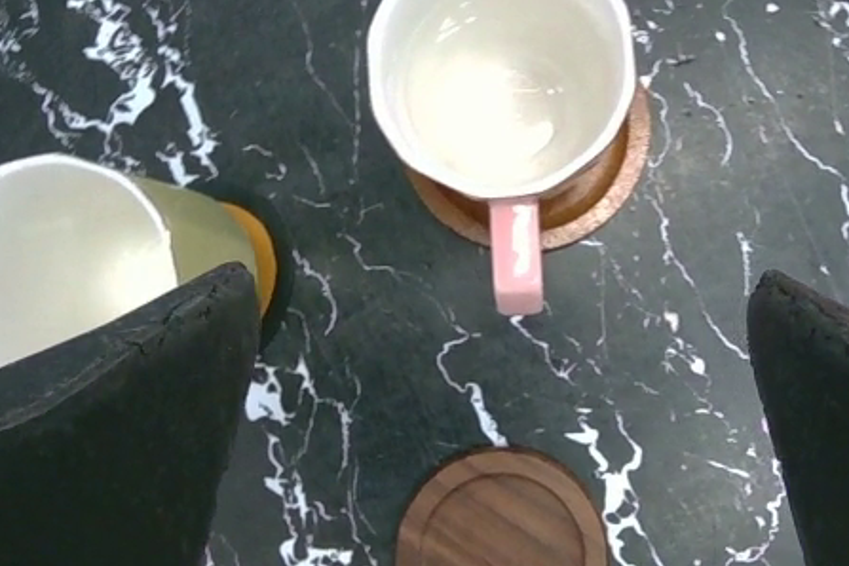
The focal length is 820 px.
(1) Would nudging the camera rightward bring the yellow-green cup at [46, 261] closer to the middle of the view? Return JSON.
Solution: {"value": "no"}
(2) If this photo were turned upside down, would the pink cup at [502, 80] show up to the left or right of the yellow-green cup at [46, 261]? Return JSON.
Solution: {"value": "left"}
(3) Imagine arms parked at each side of the frame. Which arm, right or left, would need to stretch less to reach the brown coaster at [616, 185]? Return JSON.
Solution: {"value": "right"}
(4) Turned upside down by a half turn, would the image show the brown coaster at [616, 185] in its right half? Return JSON.
Solution: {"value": "no"}
